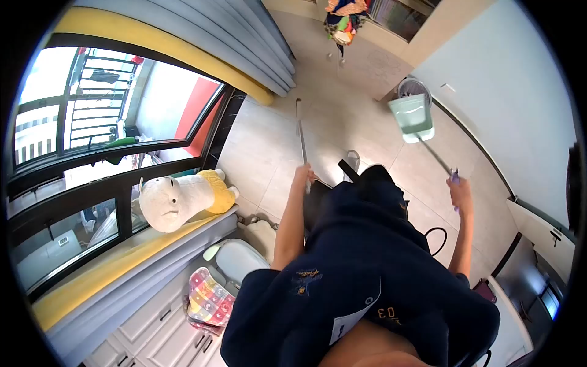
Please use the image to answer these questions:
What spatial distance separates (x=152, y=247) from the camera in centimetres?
81.9

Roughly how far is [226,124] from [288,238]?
1.43 m

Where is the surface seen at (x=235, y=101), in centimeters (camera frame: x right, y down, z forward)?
(-52.3, -78.3, 148.7)

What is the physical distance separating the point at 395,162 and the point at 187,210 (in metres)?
1.45

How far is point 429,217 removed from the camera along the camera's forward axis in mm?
1291

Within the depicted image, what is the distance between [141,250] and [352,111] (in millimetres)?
1658

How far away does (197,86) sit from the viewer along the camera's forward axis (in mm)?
1499

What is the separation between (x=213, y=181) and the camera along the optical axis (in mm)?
1287

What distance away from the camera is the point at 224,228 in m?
1.49

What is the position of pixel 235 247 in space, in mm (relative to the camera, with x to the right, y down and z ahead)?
(-407, 401, 1229)

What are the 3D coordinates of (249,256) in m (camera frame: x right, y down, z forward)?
(-0.302, 0.452, 1.203)

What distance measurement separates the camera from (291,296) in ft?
0.83

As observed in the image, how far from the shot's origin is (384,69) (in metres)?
0.71

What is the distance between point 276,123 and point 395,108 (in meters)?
0.94

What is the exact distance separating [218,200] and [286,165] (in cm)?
62.6

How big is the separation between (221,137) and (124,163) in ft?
5.11

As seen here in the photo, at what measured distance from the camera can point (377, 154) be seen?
1.28 m

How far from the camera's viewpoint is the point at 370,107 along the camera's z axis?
3.875 feet
